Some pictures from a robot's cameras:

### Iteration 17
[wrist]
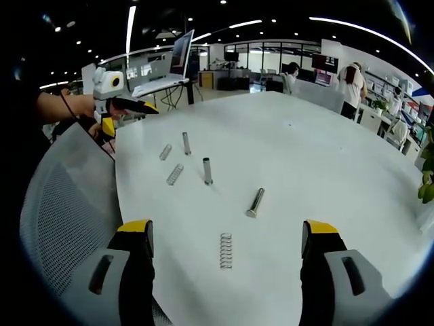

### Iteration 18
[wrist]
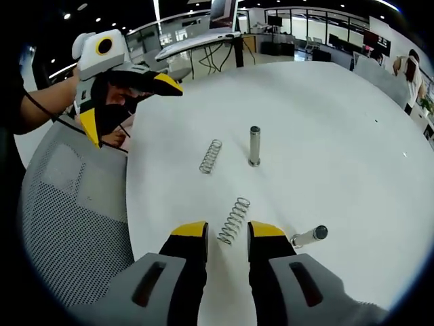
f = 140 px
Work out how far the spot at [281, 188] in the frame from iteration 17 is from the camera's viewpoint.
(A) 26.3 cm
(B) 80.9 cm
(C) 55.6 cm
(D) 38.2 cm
(A) 26.3 cm
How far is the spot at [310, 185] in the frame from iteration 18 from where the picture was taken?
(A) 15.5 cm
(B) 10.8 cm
(A) 15.5 cm

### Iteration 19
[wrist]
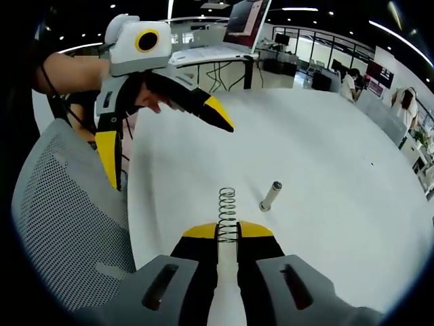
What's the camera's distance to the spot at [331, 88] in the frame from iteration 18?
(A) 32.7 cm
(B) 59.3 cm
(A) 32.7 cm

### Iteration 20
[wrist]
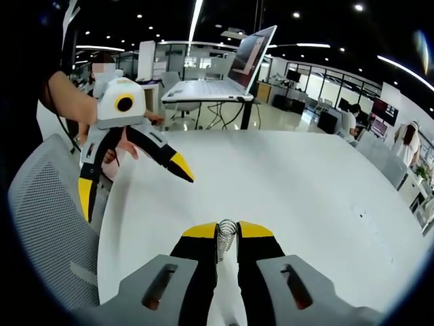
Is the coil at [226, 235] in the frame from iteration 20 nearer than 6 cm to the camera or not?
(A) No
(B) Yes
(A) No
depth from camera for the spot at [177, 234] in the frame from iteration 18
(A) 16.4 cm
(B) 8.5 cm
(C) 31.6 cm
(B) 8.5 cm
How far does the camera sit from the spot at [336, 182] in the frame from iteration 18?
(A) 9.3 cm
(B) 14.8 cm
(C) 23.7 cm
(B) 14.8 cm
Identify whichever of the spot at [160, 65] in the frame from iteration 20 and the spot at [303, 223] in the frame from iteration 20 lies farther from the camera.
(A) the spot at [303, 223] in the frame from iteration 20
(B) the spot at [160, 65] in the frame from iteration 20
(B) the spot at [160, 65] in the frame from iteration 20
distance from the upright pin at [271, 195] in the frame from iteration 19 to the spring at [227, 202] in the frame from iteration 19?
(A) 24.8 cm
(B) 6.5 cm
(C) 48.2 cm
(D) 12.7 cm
(B) 6.5 cm
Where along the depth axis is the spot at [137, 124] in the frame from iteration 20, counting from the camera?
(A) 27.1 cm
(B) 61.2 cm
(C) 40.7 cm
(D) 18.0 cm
(D) 18.0 cm
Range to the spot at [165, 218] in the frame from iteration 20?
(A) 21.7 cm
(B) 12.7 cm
(A) 21.7 cm
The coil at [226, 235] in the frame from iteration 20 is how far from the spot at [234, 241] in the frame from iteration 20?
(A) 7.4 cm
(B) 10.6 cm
(B) 10.6 cm
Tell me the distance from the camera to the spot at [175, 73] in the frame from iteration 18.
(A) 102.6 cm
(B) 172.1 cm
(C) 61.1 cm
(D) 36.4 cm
(B) 172.1 cm
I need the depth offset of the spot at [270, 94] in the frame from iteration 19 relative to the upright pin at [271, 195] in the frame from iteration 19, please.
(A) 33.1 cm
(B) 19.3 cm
(A) 33.1 cm
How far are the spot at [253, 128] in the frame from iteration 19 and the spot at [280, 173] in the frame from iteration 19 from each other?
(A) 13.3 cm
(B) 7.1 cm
(A) 13.3 cm
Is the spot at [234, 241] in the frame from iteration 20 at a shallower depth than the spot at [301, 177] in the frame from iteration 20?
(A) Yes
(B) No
(A) Yes
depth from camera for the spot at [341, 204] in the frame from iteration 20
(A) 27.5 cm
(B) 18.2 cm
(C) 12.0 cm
(A) 27.5 cm
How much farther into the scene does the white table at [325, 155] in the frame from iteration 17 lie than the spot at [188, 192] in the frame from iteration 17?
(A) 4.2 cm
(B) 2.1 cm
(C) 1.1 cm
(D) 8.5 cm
(D) 8.5 cm
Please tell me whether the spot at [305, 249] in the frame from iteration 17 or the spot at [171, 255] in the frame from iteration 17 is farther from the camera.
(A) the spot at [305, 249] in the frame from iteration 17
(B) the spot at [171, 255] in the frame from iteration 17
(B) the spot at [171, 255] in the frame from iteration 17
